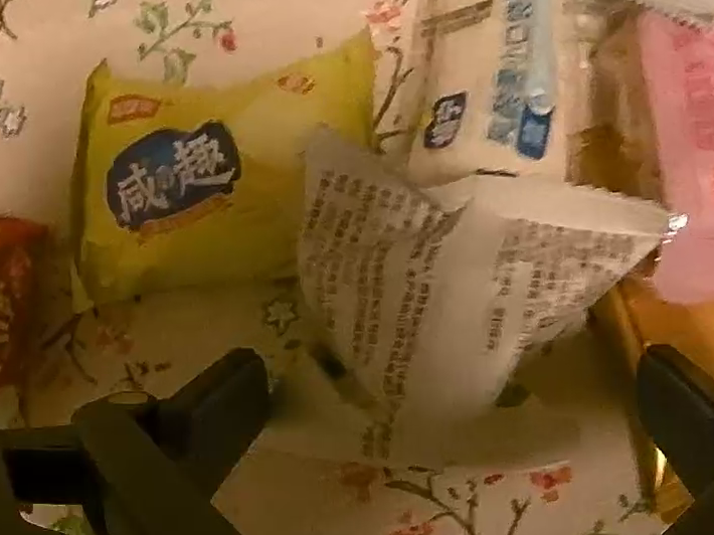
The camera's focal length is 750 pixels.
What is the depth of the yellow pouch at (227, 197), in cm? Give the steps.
Real size ~ 4.6 cm
Endpoints: (214, 88), (237, 281)
Apparent size = sqrt((237 - 214)**2 + (281 - 88)**2) = 194 px
Depth = focal length * real size / apparent size = 750 * 4.6 / 194 = 17.8 cm
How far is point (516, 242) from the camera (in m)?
0.142
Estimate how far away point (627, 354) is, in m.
0.175
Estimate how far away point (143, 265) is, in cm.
16.3
